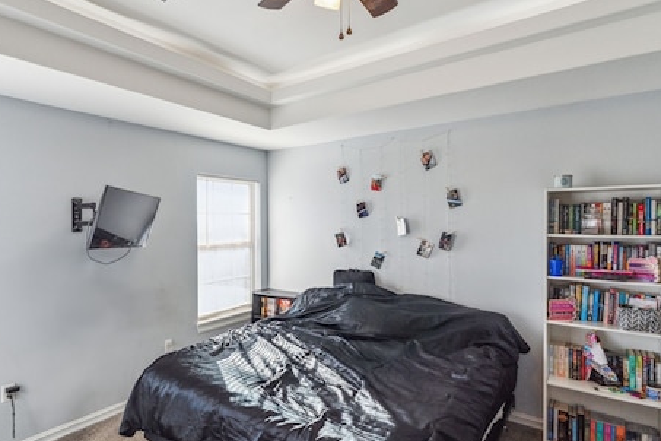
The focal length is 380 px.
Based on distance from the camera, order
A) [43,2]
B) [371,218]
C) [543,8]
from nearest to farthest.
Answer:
[43,2] < [543,8] < [371,218]

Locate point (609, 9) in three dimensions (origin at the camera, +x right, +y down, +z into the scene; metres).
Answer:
(1.40, -1.07, 2.06)

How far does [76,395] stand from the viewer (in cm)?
269

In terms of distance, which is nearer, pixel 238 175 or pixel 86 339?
pixel 86 339

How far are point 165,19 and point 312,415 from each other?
2.32m

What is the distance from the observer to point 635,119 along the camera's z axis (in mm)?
2678

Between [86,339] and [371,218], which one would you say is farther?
[371,218]

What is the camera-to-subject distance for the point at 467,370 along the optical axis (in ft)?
7.69

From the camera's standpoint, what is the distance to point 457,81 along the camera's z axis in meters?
2.53

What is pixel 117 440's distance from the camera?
8.36 ft

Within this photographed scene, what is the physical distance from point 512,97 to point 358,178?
1.51 m

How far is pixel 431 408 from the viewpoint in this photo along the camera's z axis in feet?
6.18

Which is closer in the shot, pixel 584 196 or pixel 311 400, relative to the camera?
pixel 311 400

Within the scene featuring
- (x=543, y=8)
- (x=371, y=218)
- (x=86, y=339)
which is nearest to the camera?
(x=543, y=8)

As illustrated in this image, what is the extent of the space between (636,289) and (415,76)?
2.01 meters

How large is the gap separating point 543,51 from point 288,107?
6.13ft

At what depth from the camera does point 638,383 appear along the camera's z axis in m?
2.46

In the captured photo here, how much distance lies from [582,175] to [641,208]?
452mm

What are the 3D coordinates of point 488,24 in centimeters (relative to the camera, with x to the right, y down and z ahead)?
(94, -119, 241)

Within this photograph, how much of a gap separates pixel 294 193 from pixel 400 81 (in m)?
1.84

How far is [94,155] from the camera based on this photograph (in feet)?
9.25

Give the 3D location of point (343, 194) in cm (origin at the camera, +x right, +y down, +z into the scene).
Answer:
(12, -25, 385)

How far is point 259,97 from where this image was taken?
10.3 feet
